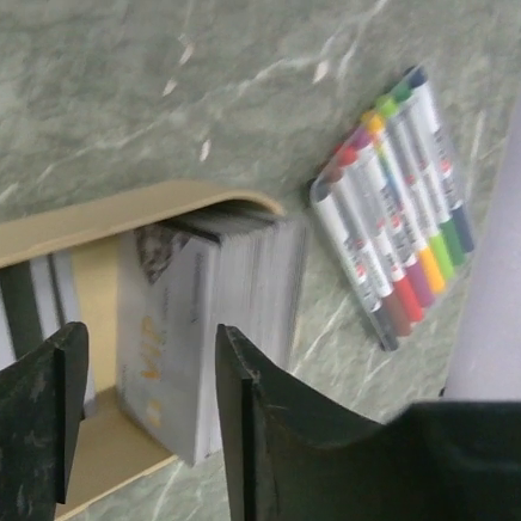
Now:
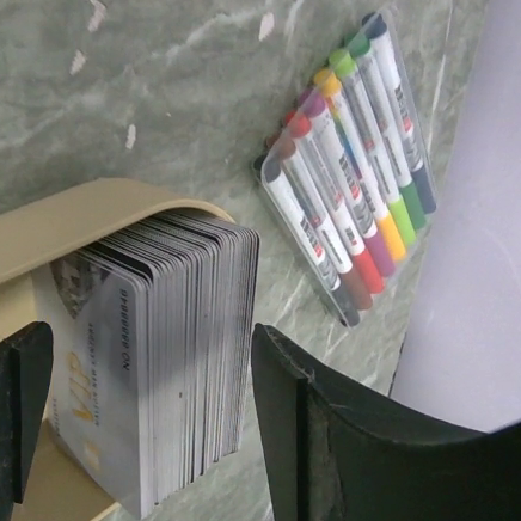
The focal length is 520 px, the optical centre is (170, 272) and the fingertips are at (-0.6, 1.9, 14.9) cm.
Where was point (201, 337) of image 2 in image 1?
[256, 306]
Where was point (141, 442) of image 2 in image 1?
[200, 399]
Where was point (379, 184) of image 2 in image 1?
[418, 217]
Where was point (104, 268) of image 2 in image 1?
[184, 236]
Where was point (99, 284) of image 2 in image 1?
[178, 252]
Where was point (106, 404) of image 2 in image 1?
[172, 362]
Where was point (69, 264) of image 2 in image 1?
[153, 238]
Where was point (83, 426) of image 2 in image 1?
[148, 385]
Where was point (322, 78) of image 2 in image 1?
[367, 117]
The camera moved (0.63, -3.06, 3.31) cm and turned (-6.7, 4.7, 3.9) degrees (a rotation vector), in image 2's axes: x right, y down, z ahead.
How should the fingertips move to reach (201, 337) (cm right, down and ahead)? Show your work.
Match in image 1: (256, 306)
Lens distortion: small
Without the rotation = (256, 306) rotated by (6.7, -4.7, -3.9) degrees = (213, 241)
Disparity in y = 241 − 337 = -96 px
Pixels from centre = 241 − 272 = -31 px
Depth = (focal length × move down − pixels from centre × move ahead) ÷ disparity = (520 × (-3.06) − (-31) × 3.31) ÷ (-96) = (-1591.2 − (-102.61)) ÷ (-96) = -1488.59 ÷ (-96) = 15.5 cm
Right of the camera = (x − centre x) × depth ÷ focal length = (201 − 170) × 15.5 ÷ 520 = 0.9 cm
Down from the camera = (y − centre y) × depth ÷ focal length = (337 − 272) × 15.5 ÷ 520 = 1.9 cm
From the fingertips = (right, down, depth) − fingertips = (0.9, 1.9, 15.5) − (-0.6, 1.9, 14.9) = (1.5, 0.0, 0.6) cm
Would closing now pinch that exact spot? yes
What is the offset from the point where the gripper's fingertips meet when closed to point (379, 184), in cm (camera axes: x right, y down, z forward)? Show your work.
Match in image 1: (418, 217)
Lens distortion: small
Without the rotation = (418, 217) rotated by (6.7, -4.7, -3.9) degrees = (366, 142)
Disparity in y = 142 − 184 = -42 px
Pixels from centre = 142 − 272 = -130 px
Depth = (focal length × move down − pixels from centre × move ahead) ÷ disparity = (520 × (-3.06) − (-130) × 3.31) ÷ (-42) = (-1591.2 − (-430.3)) ÷ (-42) = -1160.9 ÷ (-42) = 27.6 cm
Right of the camera = (x − centre x) × depth ÷ focal length = (379 − 170) × 27.6 ÷ 520 = 11.1 cm
Down from the camera = (y − centre y) × depth ÷ focal length = (184 − 272) × 27.6 ÷ 520 = -4.7 cm
From the fingertips = (right, down, depth) − fingertips = (11.1, -4.7, 27.6) − (-0.6, 1.9, 14.9) = (11.7, -6.6, 12.7) cm
Would closing now pinch that exact spot? no
